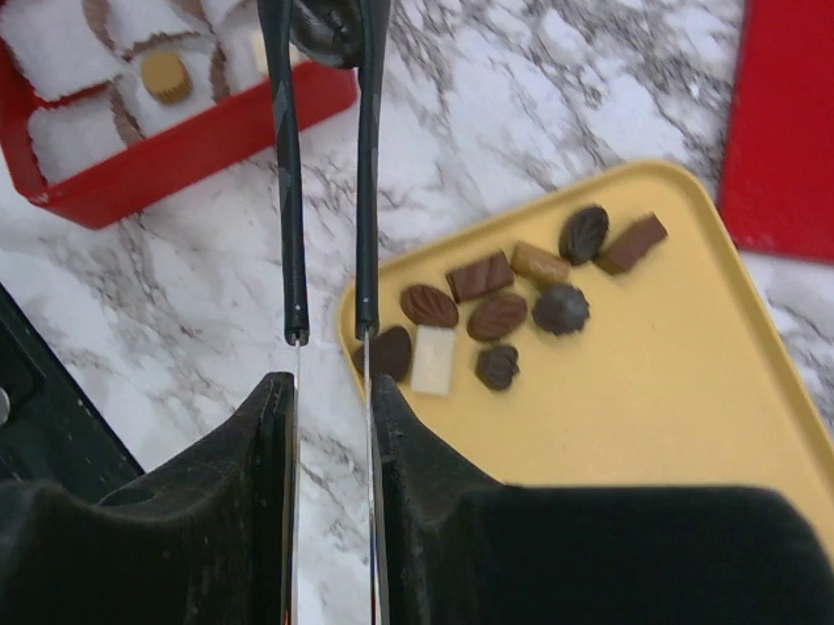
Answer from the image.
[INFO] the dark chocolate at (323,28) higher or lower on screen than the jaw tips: Higher.
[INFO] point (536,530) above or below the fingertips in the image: Below.
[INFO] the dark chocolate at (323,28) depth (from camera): 6.2 inches.
